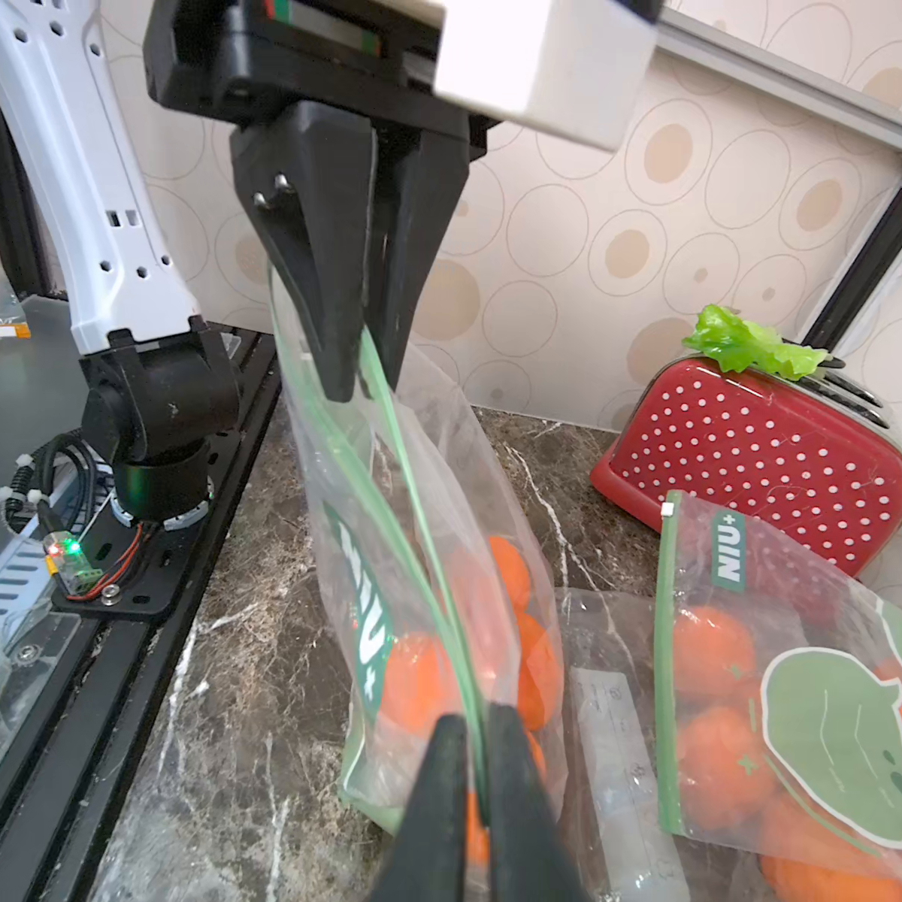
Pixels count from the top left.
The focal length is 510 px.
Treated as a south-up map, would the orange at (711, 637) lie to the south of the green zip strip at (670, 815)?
yes
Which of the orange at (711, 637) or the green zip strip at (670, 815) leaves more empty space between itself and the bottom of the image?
the orange
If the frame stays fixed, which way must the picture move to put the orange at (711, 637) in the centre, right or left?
left
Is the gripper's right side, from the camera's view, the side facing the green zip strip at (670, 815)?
yes
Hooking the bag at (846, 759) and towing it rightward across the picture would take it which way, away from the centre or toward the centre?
away from the centre
